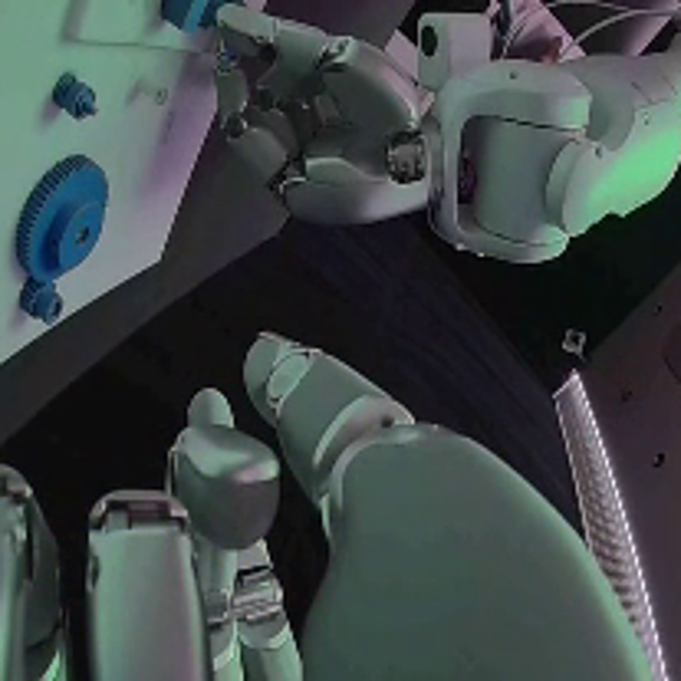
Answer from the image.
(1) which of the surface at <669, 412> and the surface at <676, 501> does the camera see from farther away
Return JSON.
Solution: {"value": "surface at <669, 412>"}
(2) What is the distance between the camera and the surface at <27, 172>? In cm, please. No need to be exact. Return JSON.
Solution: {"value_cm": 18}
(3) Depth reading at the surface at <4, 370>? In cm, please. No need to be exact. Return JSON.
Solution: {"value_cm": 24}
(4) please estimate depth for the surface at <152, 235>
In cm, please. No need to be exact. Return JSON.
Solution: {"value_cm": 36}
